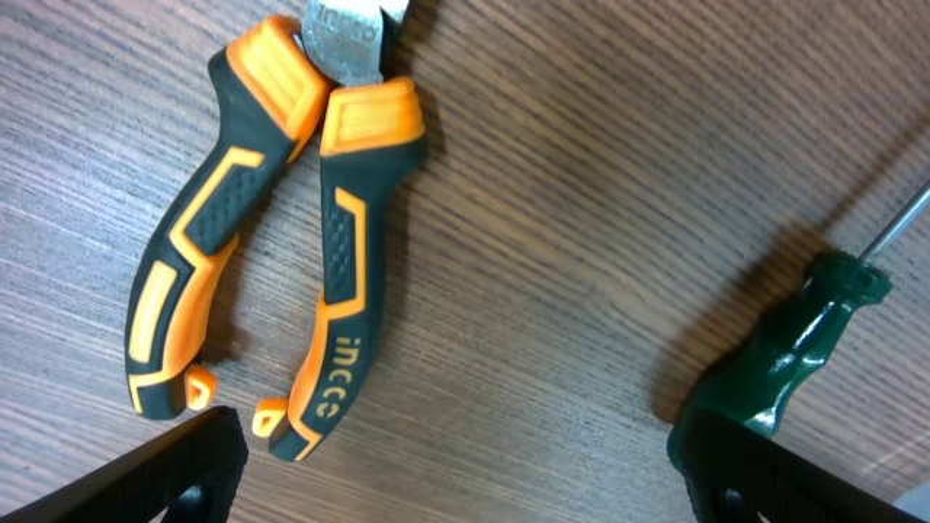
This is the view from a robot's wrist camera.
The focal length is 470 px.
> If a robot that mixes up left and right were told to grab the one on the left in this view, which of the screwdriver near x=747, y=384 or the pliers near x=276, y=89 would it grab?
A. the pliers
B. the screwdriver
B
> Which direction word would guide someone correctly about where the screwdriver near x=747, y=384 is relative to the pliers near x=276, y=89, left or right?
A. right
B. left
A
